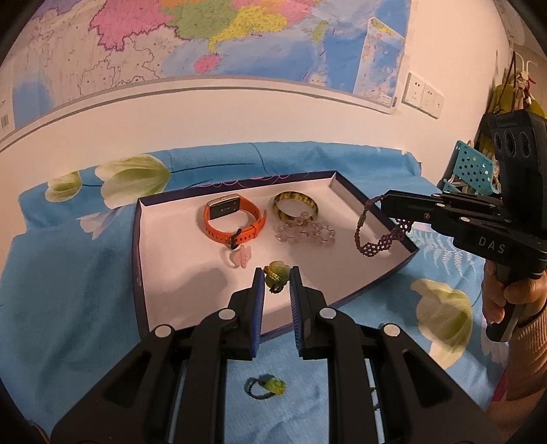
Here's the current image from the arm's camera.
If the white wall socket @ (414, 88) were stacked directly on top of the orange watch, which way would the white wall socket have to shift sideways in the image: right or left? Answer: Left
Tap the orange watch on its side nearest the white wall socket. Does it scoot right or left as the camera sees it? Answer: Left
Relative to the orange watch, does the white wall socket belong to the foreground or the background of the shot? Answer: The background
